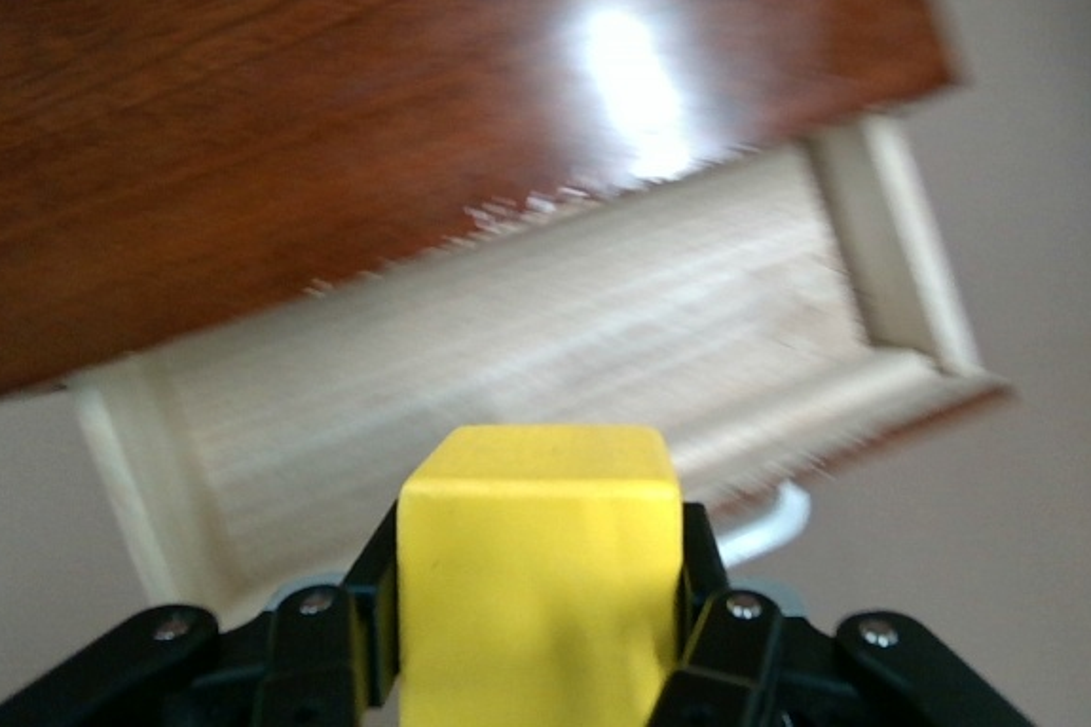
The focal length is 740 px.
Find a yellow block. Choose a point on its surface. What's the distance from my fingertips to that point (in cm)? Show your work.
Where the fingertips would meet: pixel (554, 541), depth ~ 16.4 cm
Yellow block: pixel (541, 532), depth ~ 12.9 cm
Ahead = object depth - fingertip depth = 12.9 - 16.4 = -3.5 cm
Right of the fingertips ~ 0.0 cm
Down from the fingertips ~ -1.4 cm
Straight-line distance = sqrt(ahead**2 + right**2 + down**2) = sqrt((-3.5)**2 + 0.0**2 + (-1.4)**2) = 3.8 cm
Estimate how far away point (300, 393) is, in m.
0.315
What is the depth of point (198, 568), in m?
0.278
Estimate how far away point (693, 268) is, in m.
0.340
